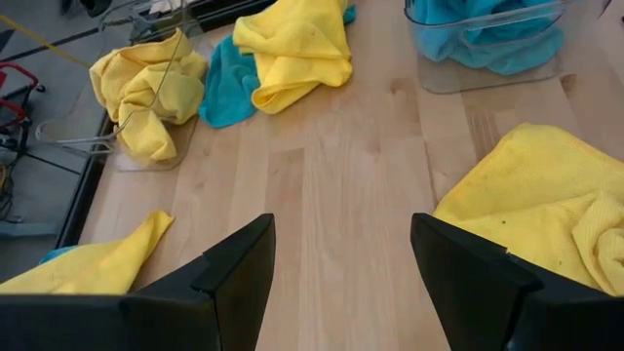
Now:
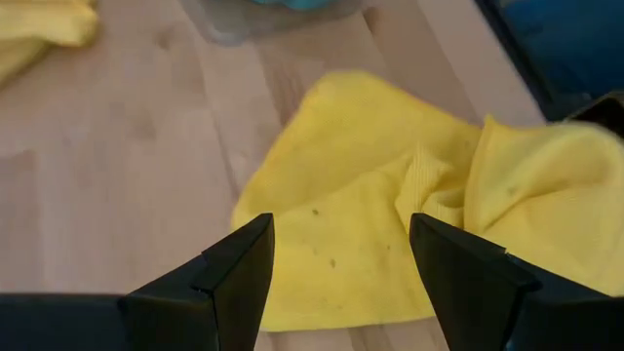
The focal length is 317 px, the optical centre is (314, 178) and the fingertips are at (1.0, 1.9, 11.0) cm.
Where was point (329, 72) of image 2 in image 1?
[523, 123]
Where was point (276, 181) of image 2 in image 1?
[470, 196]
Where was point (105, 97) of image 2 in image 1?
[349, 121]
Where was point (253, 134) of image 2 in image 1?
[453, 160]
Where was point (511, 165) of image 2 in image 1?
out of view
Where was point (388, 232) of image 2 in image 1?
[562, 251]
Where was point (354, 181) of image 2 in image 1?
[536, 207]
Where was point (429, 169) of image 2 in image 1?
[611, 209]
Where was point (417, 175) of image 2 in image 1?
[598, 212]
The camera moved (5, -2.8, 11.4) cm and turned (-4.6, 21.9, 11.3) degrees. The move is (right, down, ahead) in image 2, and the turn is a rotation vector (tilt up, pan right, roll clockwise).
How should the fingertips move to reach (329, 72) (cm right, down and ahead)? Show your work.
In image 1: (523, 123)
Lens distortion: small, but the point shifts too little to triangulate reliably
Estimated depth ≈ 24.4 cm
Right of the camera = (x - centre x) × depth / focal length = (329 - 314) × 24.4 / 317 = 1.2 cm
Down from the camera = (y - centre y) × depth / focal length = (72 - 178) × 24.4 / 317 = -8.2 cm
Offset = (right, down, depth) - fingertips = (1.2, -8.2, 24.4) - (1.0, 1.9, 11.0) = (0.2, -10.1, 13.4) cm
Would closing now pinch that exact spot? no
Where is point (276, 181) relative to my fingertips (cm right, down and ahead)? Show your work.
In image 1: (470, 196)
Lens distortion: small
Corrected for the turn = (470, 196) rotated by (4.6, -21.9, -11.3) degrees = (337, 153)
Disparity in x = 337 - 276 = 61 px
Pixels from centre = 337 - 314 = 23 px
Depth = (focal length × move right - pixels from centre × move ahead) / disparity = (317 × 5 - 23 × 11.4) / 61 = (1585 - 262.2) / 61 = 1322.8 / 61 = 21.7 cm
Right of the camera = (x - centre x) × depth / focal length = (276 - 314) × 21.7 / 317 = -2.6 cm
Down from the camera = (y - centre y) × depth / focal length = (181 - 178) × 21.7 / 317 = 0.2 cm
Offset = (right, down, depth) - fingertips = (-2.6, 0.2, 21.7) - (1.0, 1.9, 11.0) = (-3.6, -1.7, 10.7) cm
Would closing now pinch that exact spot? no
